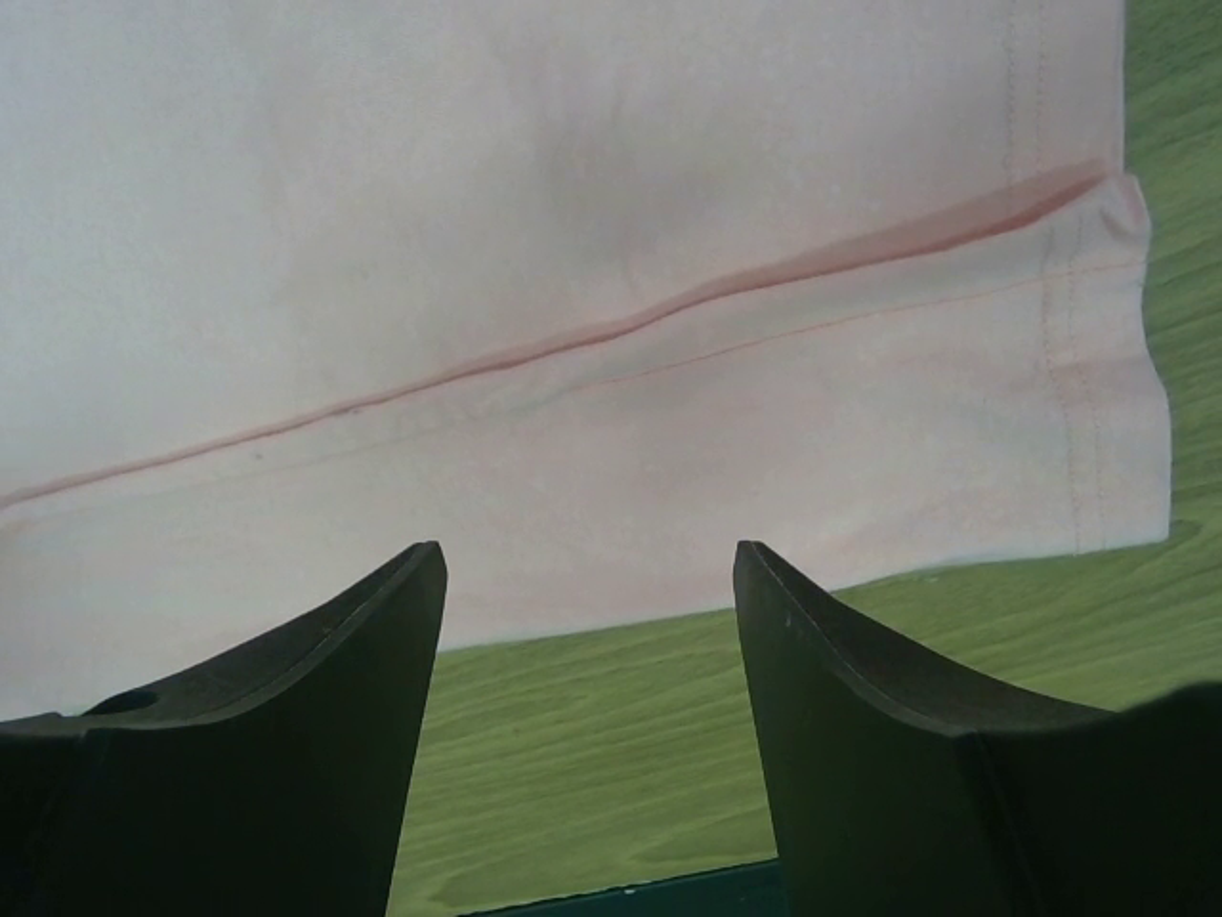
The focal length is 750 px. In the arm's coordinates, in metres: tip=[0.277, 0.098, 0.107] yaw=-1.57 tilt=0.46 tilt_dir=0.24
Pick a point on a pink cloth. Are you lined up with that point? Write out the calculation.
Pink cloth: pixel (587, 295)
Where the gripper would land: (630, 402)
Gap right in the image ≈ -0.013 m
Gap up in the image ≈ 0.033 m
Image right, in the arm's axes = (cos(yaw), sin(yaw)) = (cos(-1.57), sin(-1.57)) = (0.001, -1.000)
Image up, in the arm's axes = (-sin(yaw), cos(yaw)) = (1.000, 0.001)
Move = gap right × image right + gap up × image up = -0.013 × (0.001, -1.000) + 0.033 × (1.000, 0.001) = (0.033, 0.013) m
Target = tip + move = (0.277, 0.098) + (0.033, 0.013) = (0.310, 0.111) m
Length of the move = √(0.033² + 0.013²) = 0.035 m
Lined up (within 0.02 m)? 0.035 ≥ 0.02, so no
